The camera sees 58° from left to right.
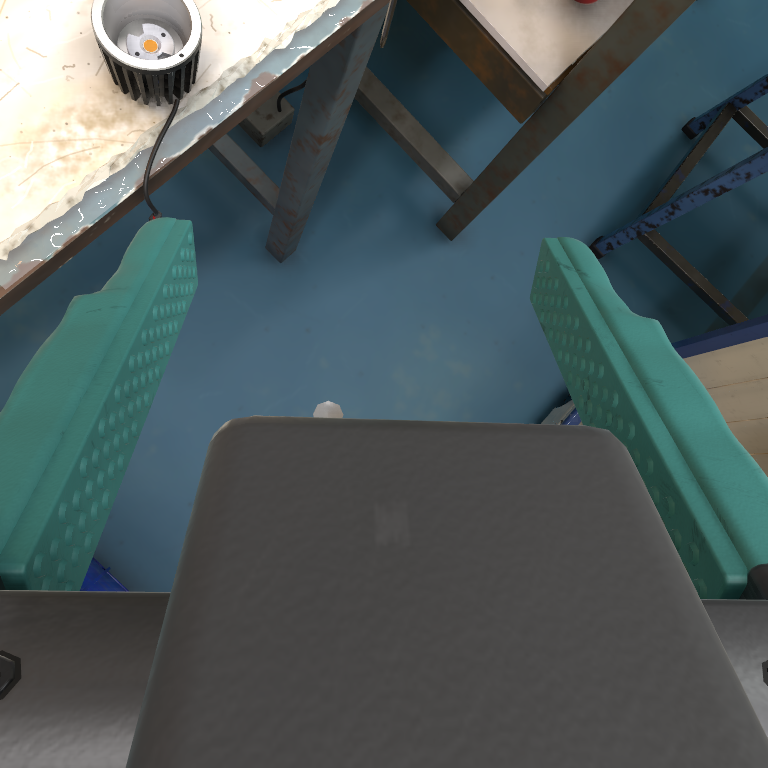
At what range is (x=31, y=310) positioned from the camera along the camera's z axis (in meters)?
1.114

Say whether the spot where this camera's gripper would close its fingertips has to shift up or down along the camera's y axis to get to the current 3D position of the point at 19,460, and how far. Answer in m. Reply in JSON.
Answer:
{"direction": "down", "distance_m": 0.039}

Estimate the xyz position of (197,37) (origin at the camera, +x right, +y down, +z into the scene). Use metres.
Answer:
(-0.107, -0.199, 0.398)

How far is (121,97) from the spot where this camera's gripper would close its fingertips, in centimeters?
34.2

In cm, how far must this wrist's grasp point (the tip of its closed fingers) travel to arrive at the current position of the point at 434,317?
112.5

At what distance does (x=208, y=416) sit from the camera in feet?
3.802

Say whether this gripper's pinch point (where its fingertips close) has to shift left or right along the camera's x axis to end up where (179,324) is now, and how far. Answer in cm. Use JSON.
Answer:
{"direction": "left", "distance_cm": 3.9}

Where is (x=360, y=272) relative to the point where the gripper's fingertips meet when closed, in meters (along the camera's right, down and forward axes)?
(-0.039, -0.173, 1.094)

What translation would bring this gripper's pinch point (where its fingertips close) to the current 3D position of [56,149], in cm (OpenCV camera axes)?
(-19.3, -11.1, 25.0)

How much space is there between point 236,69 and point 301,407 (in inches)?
31.08

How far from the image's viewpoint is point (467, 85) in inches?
53.84

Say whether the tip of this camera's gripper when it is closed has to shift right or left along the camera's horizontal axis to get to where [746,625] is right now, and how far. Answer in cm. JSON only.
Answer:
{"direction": "right", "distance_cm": 3.8}

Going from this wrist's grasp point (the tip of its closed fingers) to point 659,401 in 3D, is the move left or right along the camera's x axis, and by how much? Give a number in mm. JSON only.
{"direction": "right", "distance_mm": 48}

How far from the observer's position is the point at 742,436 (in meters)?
1.099

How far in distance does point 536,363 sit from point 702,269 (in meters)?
0.441

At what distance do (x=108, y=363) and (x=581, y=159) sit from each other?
4.744 feet

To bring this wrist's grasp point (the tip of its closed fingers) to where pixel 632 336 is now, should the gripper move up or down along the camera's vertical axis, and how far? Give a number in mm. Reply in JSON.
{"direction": "down", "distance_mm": 21}

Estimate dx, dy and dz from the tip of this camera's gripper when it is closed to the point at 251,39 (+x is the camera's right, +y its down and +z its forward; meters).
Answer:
(-0.083, -0.197, 0.290)

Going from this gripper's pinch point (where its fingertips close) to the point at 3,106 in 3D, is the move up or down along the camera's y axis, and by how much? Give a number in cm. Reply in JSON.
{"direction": "up", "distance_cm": 13.5}

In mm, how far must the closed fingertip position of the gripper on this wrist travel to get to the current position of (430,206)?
1190
